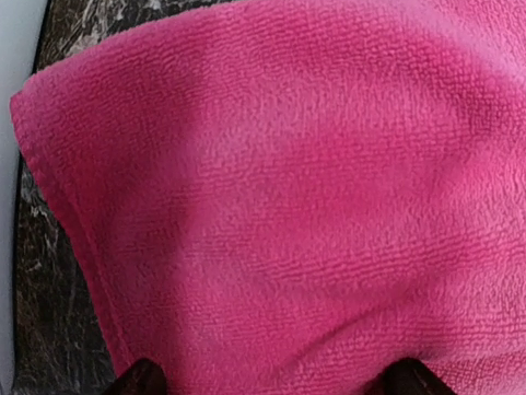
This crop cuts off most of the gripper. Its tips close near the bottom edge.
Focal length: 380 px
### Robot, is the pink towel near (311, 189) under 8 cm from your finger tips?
yes

